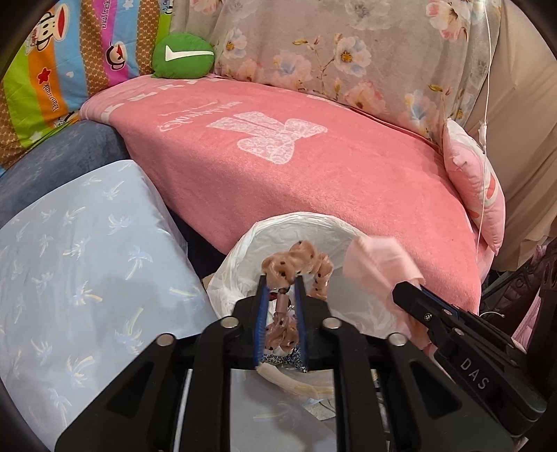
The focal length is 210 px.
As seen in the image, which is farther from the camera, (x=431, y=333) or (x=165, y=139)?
(x=165, y=139)

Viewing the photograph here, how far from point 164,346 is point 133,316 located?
0.177m

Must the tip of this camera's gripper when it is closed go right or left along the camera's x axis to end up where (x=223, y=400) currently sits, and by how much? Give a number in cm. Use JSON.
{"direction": "left", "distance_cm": 1.6}

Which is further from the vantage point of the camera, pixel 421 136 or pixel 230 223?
pixel 421 136

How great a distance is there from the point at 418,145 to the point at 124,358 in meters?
0.939

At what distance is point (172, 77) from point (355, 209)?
1116mm

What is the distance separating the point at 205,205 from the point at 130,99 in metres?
0.571

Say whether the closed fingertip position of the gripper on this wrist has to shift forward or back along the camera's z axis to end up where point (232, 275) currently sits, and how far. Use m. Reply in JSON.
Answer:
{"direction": "forward", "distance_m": 0.099}

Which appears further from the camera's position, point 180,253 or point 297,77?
point 297,77

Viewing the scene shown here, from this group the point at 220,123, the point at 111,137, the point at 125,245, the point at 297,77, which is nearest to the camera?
the point at 125,245

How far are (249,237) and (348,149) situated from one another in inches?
13.40

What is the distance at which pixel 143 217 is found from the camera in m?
0.274

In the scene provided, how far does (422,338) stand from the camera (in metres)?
0.115

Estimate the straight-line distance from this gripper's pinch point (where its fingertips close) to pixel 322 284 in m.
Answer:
0.037

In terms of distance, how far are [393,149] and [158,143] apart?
627 mm

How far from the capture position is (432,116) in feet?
2.031

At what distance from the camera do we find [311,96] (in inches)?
31.62

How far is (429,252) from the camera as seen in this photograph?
289 millimetres

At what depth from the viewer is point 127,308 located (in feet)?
0.595

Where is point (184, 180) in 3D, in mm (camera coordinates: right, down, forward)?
(-215, -101, 424)

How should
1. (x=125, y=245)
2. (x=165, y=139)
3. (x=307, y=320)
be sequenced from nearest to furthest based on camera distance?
(x=307, y=320) → (x=125, y=245) → (x=165, y=139)

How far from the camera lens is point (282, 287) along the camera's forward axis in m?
0.110

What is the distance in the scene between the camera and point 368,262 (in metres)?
0.162

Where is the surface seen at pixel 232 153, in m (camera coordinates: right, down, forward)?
(-0.090, -0.131, 0.355)

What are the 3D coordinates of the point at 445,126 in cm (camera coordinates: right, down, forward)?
(59.4, -37.1, 54.9)

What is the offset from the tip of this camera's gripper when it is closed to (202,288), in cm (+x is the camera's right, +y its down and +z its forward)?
(-9.4, 3.7, 10.1)

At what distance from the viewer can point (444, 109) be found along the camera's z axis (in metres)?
0.548
